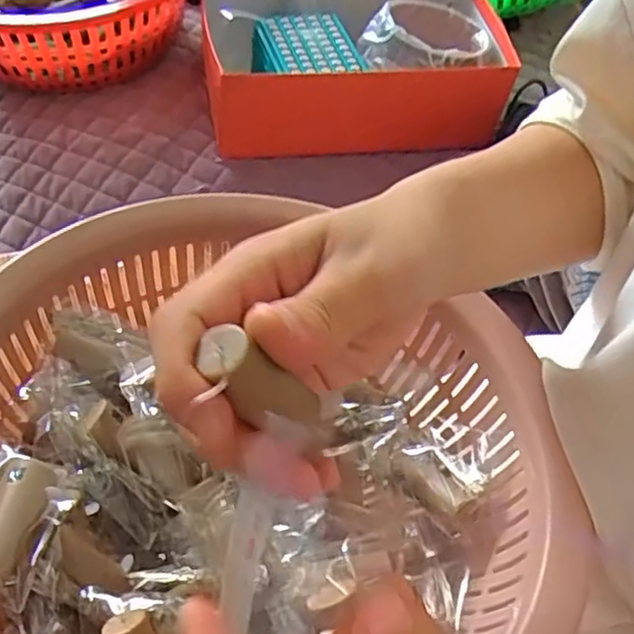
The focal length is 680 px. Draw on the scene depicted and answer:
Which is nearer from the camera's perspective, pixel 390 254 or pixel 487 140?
pixel 390 254

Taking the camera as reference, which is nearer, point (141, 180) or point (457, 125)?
point (141, 180)

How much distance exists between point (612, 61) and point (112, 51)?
54.8 cm

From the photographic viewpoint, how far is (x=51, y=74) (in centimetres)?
69.6

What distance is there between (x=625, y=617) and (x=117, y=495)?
22.5cm

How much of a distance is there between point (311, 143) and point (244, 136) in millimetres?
75

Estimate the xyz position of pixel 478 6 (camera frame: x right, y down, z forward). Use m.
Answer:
(0.176, -0.344, 0.781)

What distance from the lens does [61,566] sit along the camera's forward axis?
26.2 cm

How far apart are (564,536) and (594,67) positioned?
0.642 feet

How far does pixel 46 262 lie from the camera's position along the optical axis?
330 mm

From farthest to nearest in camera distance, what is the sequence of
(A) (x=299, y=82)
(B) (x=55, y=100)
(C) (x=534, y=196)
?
1. (B) (x=55, y=100)
2. (A) (x=299, y=82)
3. (C) (x=534, y=196)

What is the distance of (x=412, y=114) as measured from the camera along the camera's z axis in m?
0.704

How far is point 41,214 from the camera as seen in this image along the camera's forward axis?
0.635 m

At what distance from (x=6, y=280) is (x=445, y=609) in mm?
256

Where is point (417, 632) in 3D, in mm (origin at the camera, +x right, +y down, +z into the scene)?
(23, 73, 158)

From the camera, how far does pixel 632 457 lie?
0.859 feet

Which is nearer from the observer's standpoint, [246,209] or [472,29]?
[246,209]

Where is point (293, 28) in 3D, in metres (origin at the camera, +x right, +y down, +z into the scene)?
(-0.027, -0.310, 0.741)

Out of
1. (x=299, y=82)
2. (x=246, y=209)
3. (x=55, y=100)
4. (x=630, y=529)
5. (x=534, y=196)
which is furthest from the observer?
(x=55, y=100)

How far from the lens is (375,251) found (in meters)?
0.202

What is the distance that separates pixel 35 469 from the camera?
0.265 metres

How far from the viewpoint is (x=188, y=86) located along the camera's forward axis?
0.763 metres

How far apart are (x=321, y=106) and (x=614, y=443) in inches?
18.69
